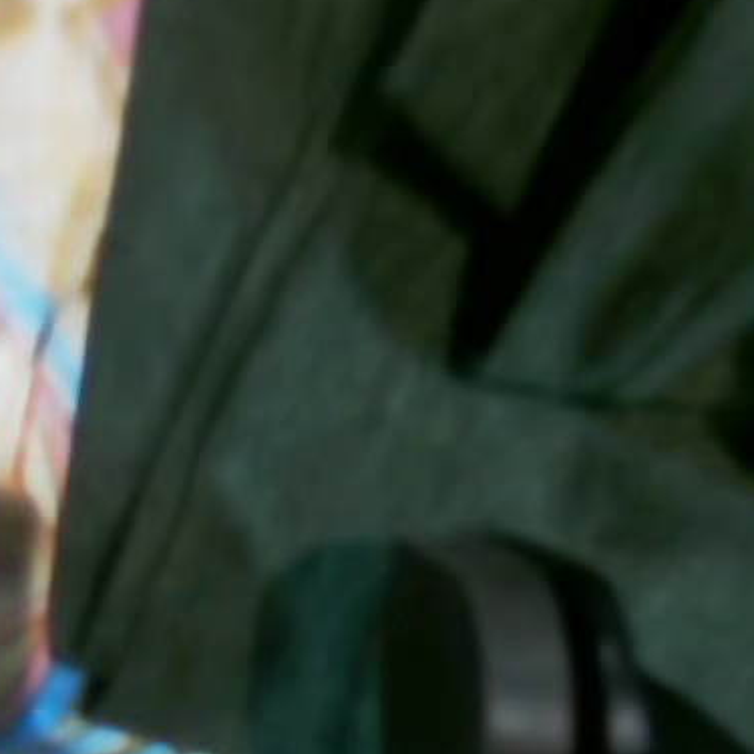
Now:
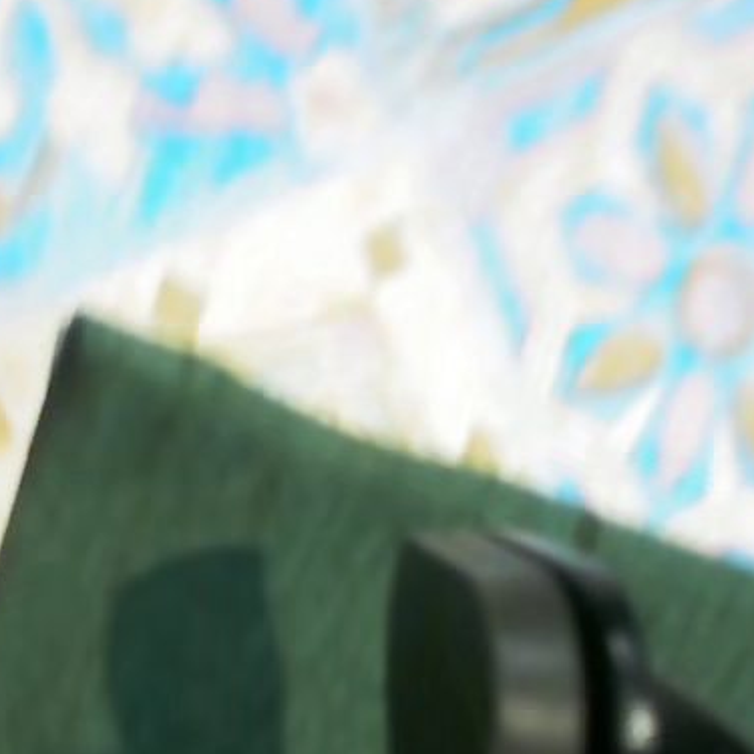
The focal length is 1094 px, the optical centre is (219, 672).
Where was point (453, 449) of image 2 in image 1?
out of view
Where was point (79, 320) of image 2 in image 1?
out of view
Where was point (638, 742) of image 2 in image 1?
on the gripper
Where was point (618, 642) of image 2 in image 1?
on the gripper
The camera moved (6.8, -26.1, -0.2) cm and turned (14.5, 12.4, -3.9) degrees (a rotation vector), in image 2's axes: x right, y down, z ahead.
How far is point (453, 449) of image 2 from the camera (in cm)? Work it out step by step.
In image 1: out of view, so can't triangulate
Depth ≈ 17.1 cm
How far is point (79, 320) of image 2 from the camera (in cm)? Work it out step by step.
In image 1: out of view, so can't triangulate
Depth ≈ 15.6 cm
